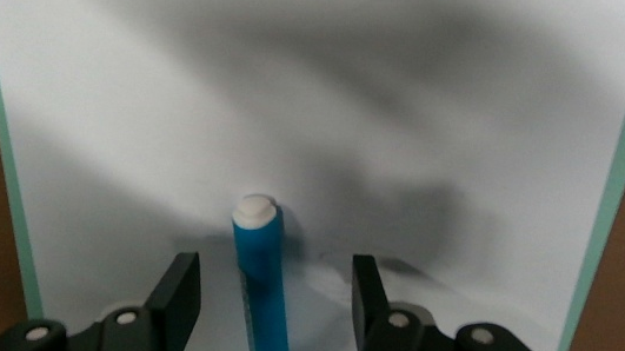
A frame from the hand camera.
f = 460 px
How far is the blue marker at column 257, row 218 from where the fingertips are? [millimetres] Tell me briefly. Around 27 millimetres, I'd say.
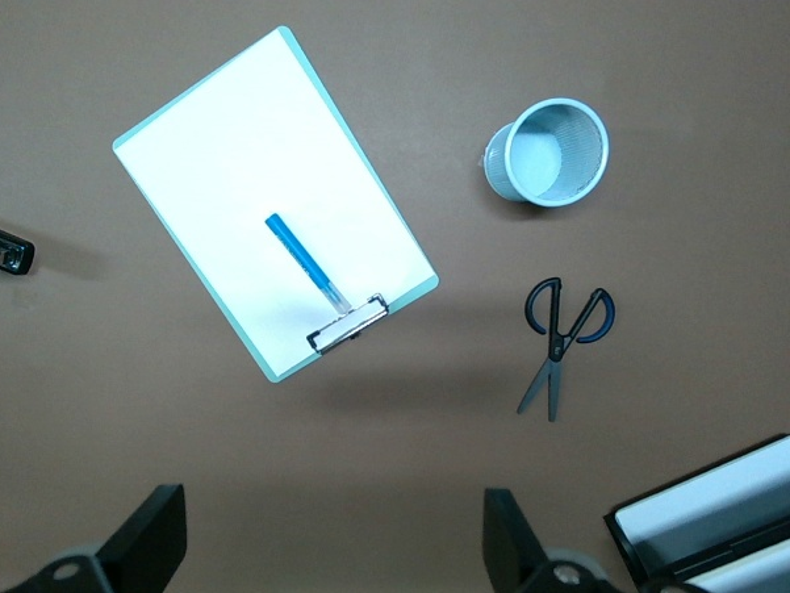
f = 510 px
How far is the blue marker at column 278, row 225 from where the fingertips are? [millimetres] Tell me briefly. Around 410 millimetres, I'd say.
